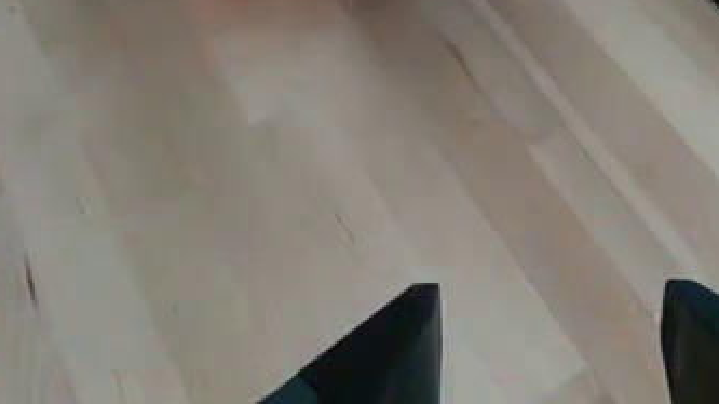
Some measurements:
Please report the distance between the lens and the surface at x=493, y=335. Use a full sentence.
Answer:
The z-distance from the camera to the surface at x=493, y=335 is 0.376 m.
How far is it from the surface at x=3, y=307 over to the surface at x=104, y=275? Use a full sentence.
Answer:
Going straight from the surface at x=3, y=307 to the surface at x=104, y=275 covers 0.053 m.
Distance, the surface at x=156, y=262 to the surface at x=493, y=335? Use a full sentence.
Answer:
The Euclidean distance from the surface at x=156, y=262 to the surface at x=493, y=335 measures 0.193 m.
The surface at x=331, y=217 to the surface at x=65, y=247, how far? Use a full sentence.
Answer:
The estimated distance from the surface at x=65, y=247 to the surface at x=331, y=217 is 0.148 m.
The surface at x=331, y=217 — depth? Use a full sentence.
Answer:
From the lens, the surface at x=331, y=217 is about 0.424 m away.
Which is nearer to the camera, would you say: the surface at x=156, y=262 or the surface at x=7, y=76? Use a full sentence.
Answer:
The surface at x=156, y=262 and the surface at x=7, y=76 differ in depth, and the closer of them is the surface at x=156, y=262.
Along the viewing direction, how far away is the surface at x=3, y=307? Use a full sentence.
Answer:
Looking through the camera, the surface at x=3, y=307 is about 0.417 m away.
